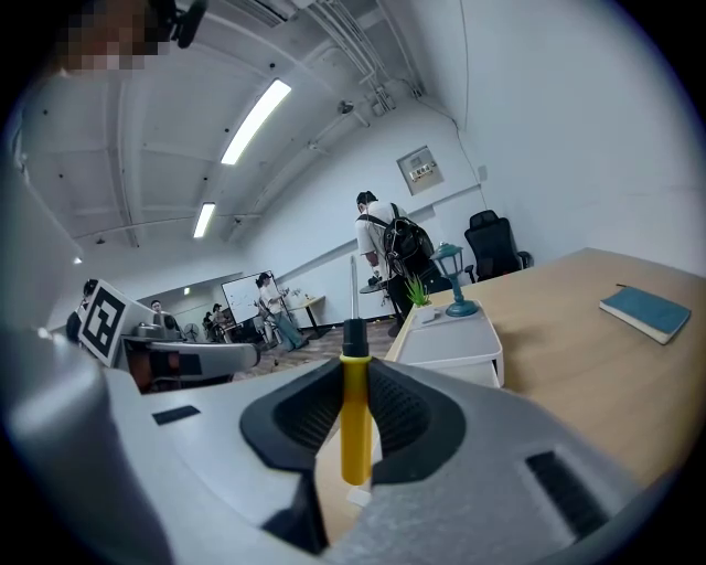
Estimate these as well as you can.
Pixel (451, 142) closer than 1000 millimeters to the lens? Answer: no
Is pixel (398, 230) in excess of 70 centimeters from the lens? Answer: yes
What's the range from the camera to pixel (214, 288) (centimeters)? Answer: 452.7 centimeters
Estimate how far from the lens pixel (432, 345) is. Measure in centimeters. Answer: 30.9 centimeters
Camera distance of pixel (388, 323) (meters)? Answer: 2.567 meters
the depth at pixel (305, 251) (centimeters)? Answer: 318.2 centimeters
